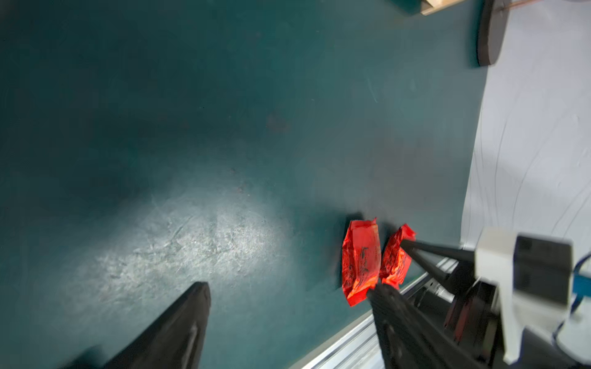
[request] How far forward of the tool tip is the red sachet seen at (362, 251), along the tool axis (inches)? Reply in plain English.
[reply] About 5.0 inches along the axis.
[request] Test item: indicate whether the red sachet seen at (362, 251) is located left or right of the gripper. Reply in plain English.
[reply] Pretty sure it's right.
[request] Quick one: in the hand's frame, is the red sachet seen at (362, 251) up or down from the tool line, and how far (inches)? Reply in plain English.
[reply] You'd move 4.0 inches down.
